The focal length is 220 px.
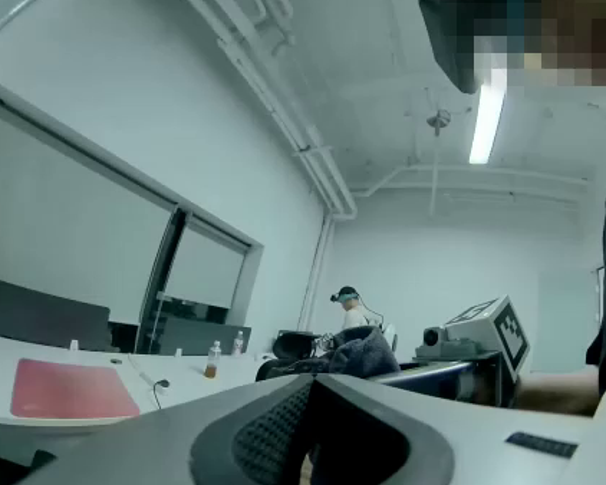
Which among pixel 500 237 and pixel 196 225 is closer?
pixel 196 225

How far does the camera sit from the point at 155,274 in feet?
4.033

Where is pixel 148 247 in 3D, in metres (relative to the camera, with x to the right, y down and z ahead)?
(-0.944, 0.010, 1.181)

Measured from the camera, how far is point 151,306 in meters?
1.207

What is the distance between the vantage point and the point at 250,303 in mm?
1788

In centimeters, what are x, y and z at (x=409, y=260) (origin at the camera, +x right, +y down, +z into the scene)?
(130.8, 20.0, 247.8)

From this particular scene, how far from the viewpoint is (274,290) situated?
2096 mm

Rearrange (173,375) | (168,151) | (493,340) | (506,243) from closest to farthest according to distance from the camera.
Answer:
(493,340), (173,375), (168,151), (506,243)

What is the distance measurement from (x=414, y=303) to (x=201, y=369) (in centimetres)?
224.0

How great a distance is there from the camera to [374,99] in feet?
6.312

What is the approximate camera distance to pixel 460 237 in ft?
7.574

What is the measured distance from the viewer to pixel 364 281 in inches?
103.17

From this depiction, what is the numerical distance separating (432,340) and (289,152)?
2.267 meters

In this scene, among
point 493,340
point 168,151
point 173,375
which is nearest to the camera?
point 493,340

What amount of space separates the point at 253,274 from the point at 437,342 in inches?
70.24

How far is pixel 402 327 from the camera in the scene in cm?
221.6

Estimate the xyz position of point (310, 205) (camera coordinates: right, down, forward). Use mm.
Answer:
(95, -452, 2657)

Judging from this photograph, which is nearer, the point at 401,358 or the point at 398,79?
the point at 398,79

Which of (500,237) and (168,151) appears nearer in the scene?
(168,151)

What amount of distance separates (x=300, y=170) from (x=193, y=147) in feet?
4.336

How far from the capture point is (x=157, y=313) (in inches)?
49.03

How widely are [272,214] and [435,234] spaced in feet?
6.529

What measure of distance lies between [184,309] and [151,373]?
2.230ft
